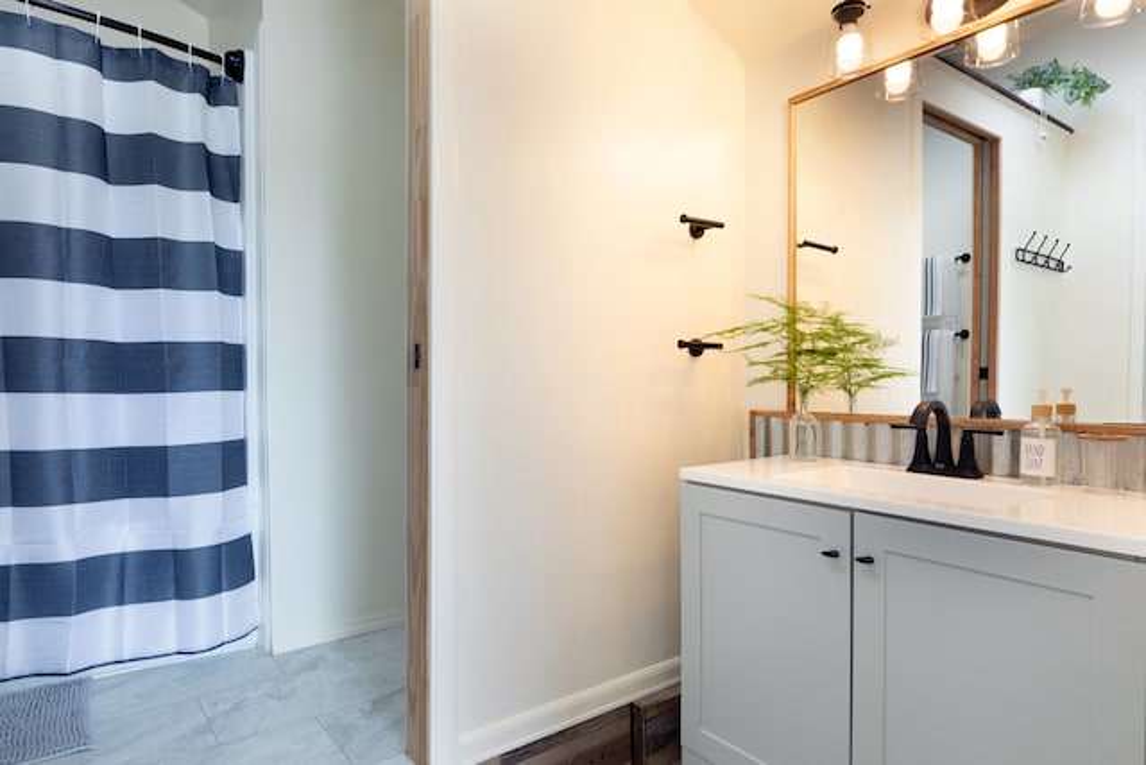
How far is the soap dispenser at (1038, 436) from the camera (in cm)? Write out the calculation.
Edges: (1040, 388), (1038, 484)
Actual size ≈ 20.9 cm
Size in pixels = sqrt((1040 - 1038)^2 + (484 - 388)^2) = 96 px
Focal length ≈ 630 px
Distance = focal length * actual size / size in pixels = 630 * 20.9 / 96 = 137.2 cm
